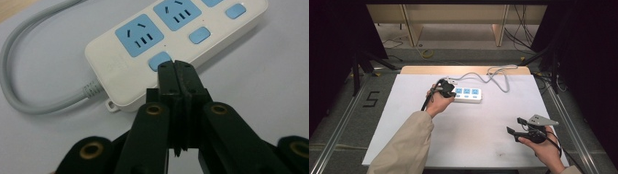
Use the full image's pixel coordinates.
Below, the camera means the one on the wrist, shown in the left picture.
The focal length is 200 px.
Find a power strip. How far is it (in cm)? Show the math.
Pixel: (179, 31)
Edges: (153, 3), (196, 67)
Span in pixels = sqrt((196 - 153)**2 + (67 - 3)**2) = 77 px
Actual span ~ 7.4 cm
Distance = focal length * actual span / span in pixels = 200 * 7.4 / 77 = 19.2 cm
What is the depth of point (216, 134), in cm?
6.2
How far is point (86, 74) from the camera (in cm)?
20.1
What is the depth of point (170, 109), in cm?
8.3
